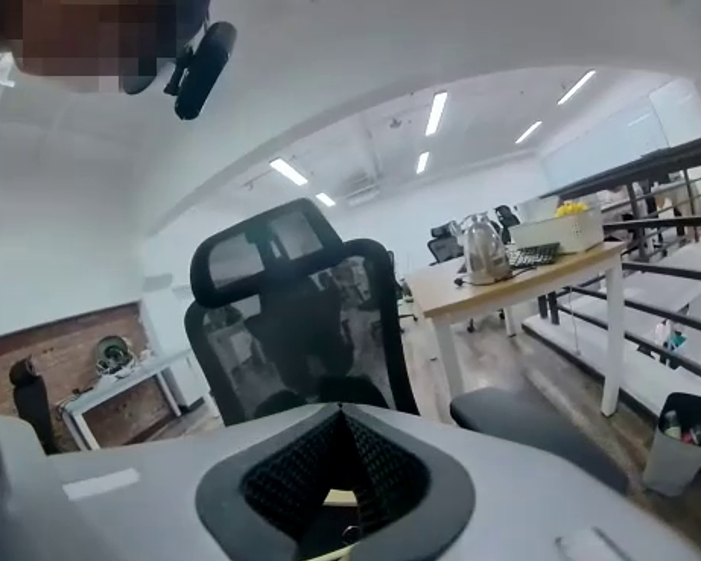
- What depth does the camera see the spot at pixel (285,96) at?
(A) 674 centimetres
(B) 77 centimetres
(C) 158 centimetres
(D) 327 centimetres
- C
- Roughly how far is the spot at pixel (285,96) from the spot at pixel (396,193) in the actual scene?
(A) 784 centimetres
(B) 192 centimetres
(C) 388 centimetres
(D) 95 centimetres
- C
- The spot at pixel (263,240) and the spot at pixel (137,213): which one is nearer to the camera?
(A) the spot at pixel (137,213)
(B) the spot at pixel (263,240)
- B
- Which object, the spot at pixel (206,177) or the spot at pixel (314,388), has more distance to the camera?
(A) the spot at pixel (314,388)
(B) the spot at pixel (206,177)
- B
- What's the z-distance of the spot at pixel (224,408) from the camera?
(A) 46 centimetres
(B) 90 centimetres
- A
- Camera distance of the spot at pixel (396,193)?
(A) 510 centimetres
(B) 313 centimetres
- A
